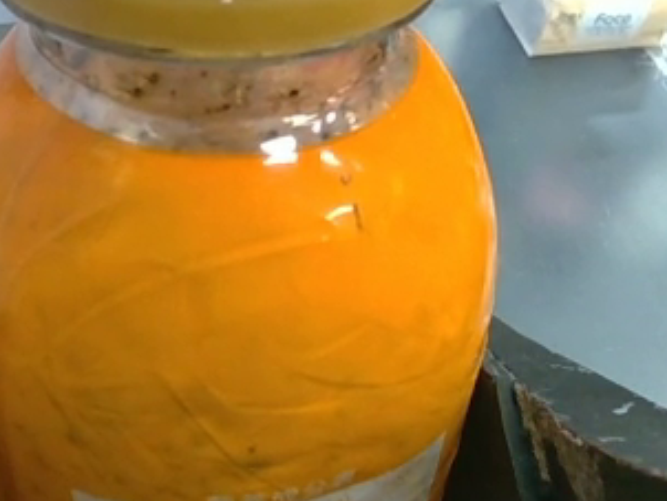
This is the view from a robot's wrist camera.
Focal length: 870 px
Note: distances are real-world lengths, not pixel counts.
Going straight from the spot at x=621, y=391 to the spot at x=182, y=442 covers 4.9 centimetres.
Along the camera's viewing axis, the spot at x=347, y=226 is 7.4 centimetres out.
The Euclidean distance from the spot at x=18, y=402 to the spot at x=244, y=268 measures 2.7 centimetres.
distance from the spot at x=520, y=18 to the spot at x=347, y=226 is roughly 81.8 centimetres
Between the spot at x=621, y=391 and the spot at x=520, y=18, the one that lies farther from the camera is the spot at x=520, y=18.
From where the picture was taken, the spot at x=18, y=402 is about 7.9 centimetres away.
